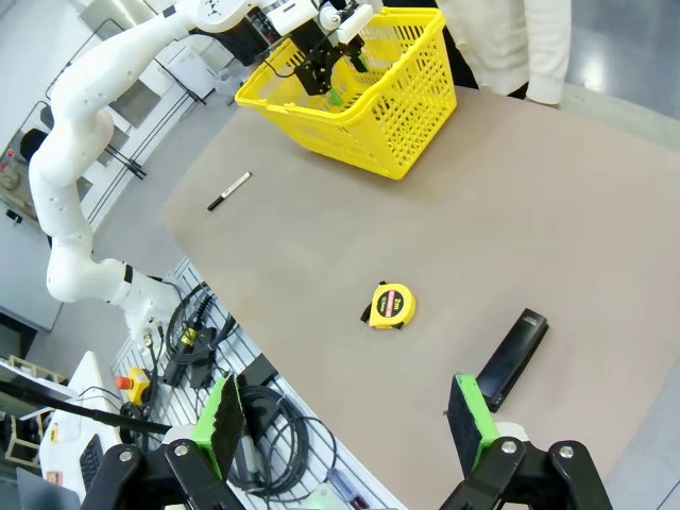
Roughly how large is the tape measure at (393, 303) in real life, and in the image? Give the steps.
Physical size ~ 6.3 cm
Edge pixels: (381, 327), (403, 285)
Size in the image = sqrt((403 - 381)**2 + (327 - 285)**2) = 47 px
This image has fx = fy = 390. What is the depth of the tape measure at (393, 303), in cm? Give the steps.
Depth = focal length * physical size / size in the image = 390 * 6.3 / 47 = 52.3 cm
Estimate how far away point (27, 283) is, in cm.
344.6
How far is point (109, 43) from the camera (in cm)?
46.9
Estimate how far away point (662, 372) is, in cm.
30.3
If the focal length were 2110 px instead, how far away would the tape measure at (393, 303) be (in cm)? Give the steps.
Depth = focal length * physical size / size in the image = 2110 * 6.3 / 47 = 282.8 cm
